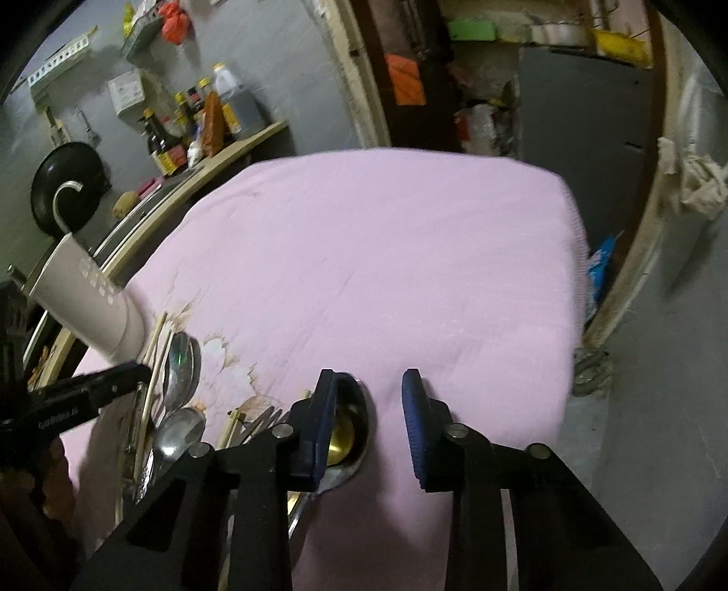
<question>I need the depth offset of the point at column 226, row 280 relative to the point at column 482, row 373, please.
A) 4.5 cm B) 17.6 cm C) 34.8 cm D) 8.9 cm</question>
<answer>D</answer>
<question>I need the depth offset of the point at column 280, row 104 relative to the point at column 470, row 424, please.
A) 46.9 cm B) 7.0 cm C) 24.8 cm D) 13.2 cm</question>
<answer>A</answer>
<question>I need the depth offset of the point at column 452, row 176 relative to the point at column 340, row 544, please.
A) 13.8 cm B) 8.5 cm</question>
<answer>A</answer>
